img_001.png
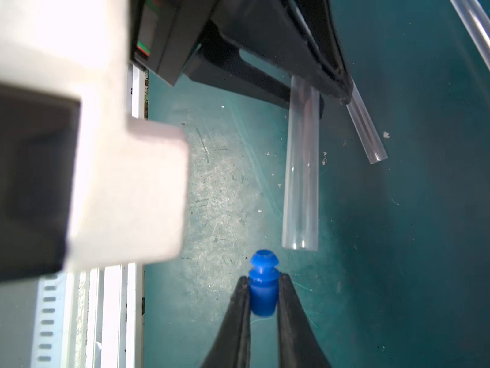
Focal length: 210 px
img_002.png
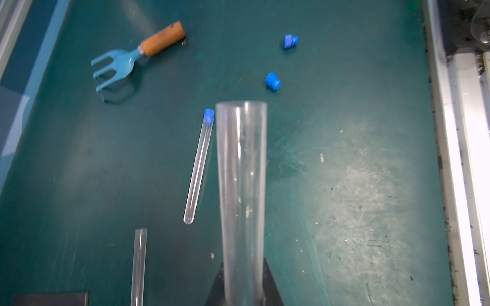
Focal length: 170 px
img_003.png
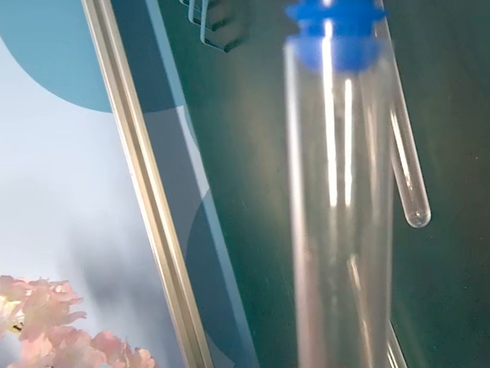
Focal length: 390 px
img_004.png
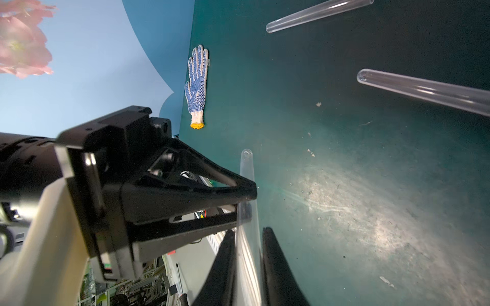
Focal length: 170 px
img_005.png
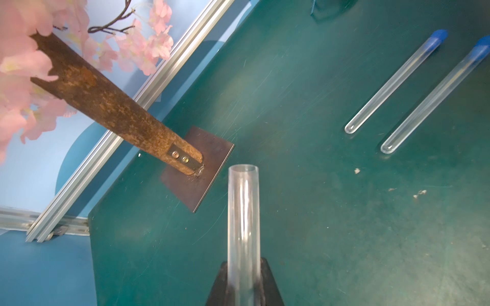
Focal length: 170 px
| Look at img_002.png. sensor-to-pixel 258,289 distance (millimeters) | 65 |
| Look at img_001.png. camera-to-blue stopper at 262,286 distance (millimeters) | 87 |
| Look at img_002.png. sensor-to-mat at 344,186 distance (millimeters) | 212 |
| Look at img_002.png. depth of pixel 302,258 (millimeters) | 204 |
